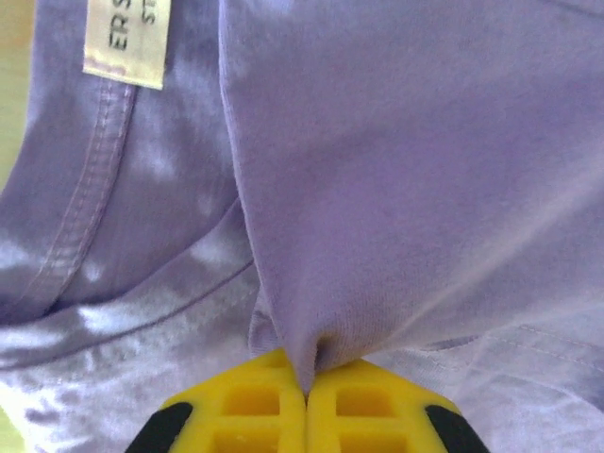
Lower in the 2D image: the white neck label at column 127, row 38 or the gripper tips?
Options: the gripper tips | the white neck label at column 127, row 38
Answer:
the gripper tips
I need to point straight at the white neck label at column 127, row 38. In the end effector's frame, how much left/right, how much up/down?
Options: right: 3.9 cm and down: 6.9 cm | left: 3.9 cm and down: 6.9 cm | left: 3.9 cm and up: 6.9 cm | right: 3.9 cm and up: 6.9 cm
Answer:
left: 3.9 cm and up: 6.9 cm
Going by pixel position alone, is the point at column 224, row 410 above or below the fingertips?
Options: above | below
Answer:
below
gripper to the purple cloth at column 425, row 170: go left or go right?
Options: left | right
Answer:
right
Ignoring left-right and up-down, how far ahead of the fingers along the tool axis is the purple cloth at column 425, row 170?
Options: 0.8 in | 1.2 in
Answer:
0.8 in
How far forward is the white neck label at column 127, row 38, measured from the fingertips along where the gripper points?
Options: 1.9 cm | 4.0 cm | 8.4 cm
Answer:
1.9 cm
